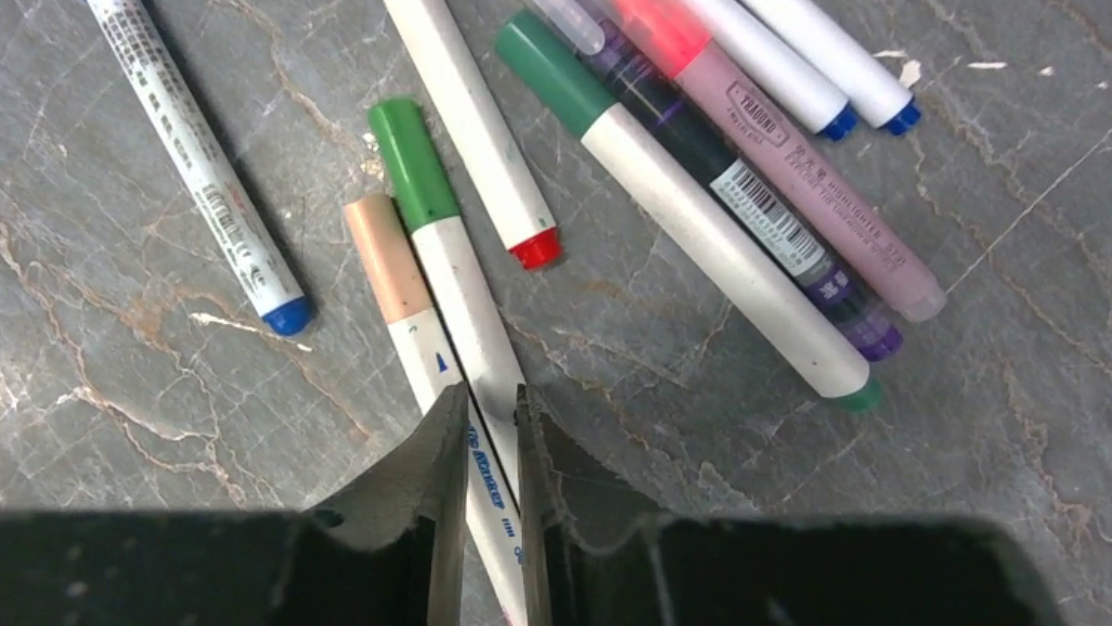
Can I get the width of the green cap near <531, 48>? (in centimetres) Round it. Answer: The width of the green cap near <531, 48> is 1 centimetre.
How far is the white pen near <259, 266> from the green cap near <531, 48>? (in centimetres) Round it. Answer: Measured in 3D, the distance from the white pen near <259, 266> to the green cap near <531, 48> is 8 centimetres.
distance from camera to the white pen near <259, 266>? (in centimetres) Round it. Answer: The white pen near <259, 266> appears at a camera distance of 15 centimetres.
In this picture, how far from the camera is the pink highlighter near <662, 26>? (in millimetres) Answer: Seen from the camera, the pink highlighter near <662, 26> lies at a depth of 139 millimetres.
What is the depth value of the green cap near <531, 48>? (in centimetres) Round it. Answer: The depth of the green cap near <531, 48> is 15 centimetres.
